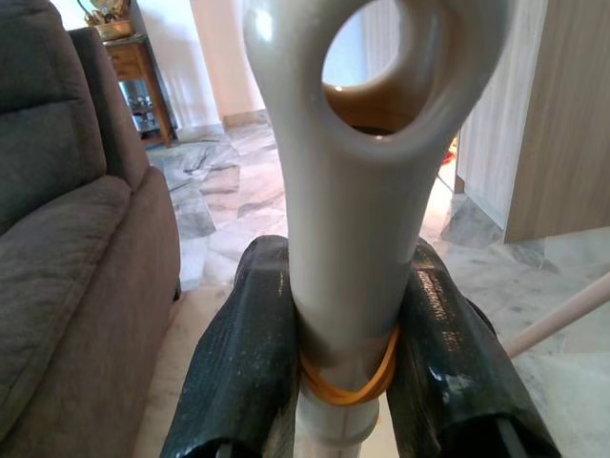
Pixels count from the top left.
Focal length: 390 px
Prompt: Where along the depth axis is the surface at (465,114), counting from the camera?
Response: 6.3 cm

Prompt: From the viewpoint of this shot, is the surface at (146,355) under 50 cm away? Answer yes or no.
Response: No

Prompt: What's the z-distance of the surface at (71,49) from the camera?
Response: 88.3 cm

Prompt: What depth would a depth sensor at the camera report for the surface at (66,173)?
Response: 86.9 cm

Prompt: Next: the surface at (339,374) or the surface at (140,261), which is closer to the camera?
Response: The surface at (339,374)

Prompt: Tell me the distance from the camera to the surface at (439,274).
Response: 7.4 cm

